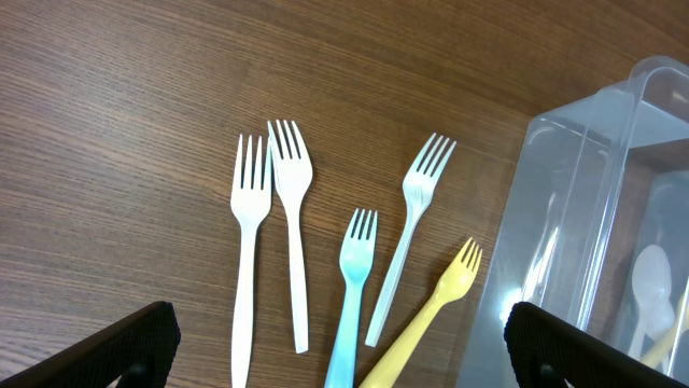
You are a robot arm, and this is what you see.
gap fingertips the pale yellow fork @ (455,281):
200mm
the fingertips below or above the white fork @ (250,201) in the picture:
below
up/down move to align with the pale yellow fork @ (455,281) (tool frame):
108mm down
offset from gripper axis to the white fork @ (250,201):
65mm to the left / 38mm down
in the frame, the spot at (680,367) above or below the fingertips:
below
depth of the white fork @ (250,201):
242mm
